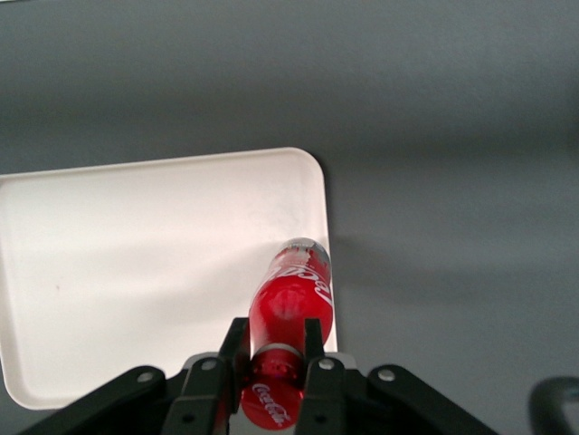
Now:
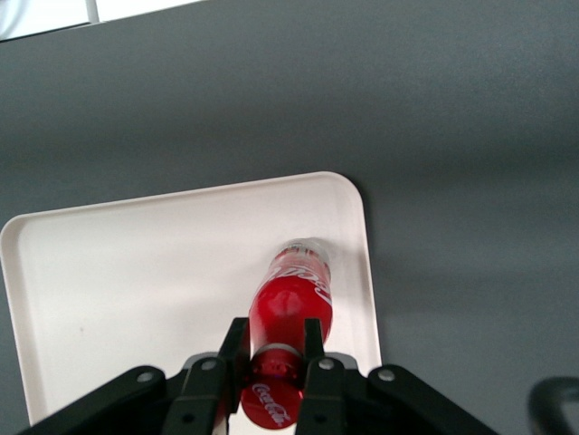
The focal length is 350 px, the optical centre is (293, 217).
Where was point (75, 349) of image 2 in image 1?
[49, 306]
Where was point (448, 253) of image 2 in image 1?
[395, 226]
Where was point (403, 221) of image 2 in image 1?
[359, 197]
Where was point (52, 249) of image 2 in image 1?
[28, 210]
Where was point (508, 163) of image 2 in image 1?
[449, 151]
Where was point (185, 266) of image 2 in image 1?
[160, 230]
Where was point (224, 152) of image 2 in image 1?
[202, 127]
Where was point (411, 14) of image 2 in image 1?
[374, 16]
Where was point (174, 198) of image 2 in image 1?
[152, 166]
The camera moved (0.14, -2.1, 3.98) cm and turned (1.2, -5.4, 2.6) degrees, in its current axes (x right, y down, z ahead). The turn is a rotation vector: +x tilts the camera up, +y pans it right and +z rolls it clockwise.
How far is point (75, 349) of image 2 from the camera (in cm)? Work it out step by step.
Same point in image 1: (49, 306)
Lens distortion: small
With the camera's turn undone = (49, 306) rotated by (-1.2, 5.4, -2.6) degrees = (98, 318)
Disparity in y = 318 - 349 = -31 px
Pixels from centre = 318 - 217 = 101 px
Depth = (focal length * move down - pixels from centre * move ahead) / disparity = (350 * (-2.1) - 101 * 3.98) / (-31) = (-735 - 401.98) / (-31) = -1136.98 / (-31) = 36.7 cm
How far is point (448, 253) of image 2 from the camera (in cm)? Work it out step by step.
Same point in image 1: (395, 226)
Lens distortion: small
With the camera's turn undone = (395, 226) rotated by (-1.2, 5.4, -2.6) degrees = (432, 228)
Disparity in y = 228 - 253 = -25 px
Pixels from centre = 228 - 217 = 11 px
Depth = (focal length * move down - pixels from centre * move ahead) / disparity = (350 * (-2.1) - 11 * 3.98) / (-25) = (-735 - 43.78) / (-25) = -778.78 / (-25) = 31.2 cm
